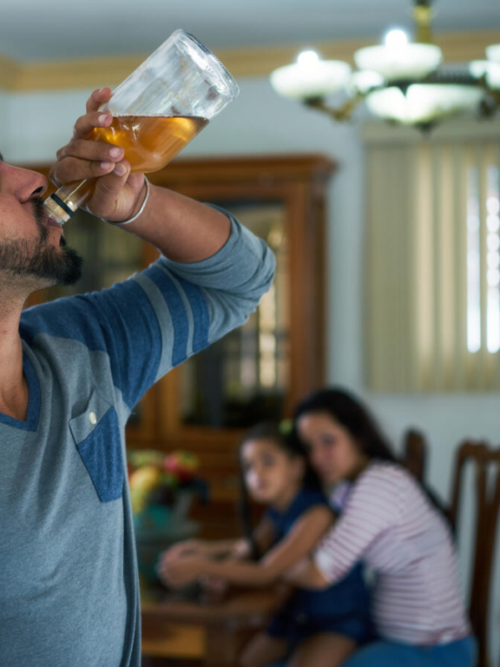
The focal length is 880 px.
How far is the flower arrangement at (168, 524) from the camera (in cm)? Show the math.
Opposite edges: (142, 449), (155, 583)
Actual span: about 39.2 cm
Span in pixels = sqrt((155 - 142)^2 + (583 - 449)^2) = 135 px
Distance = focal length * actual span / span in pixels = 880 * 39.2 / 135 = 255.5 cm
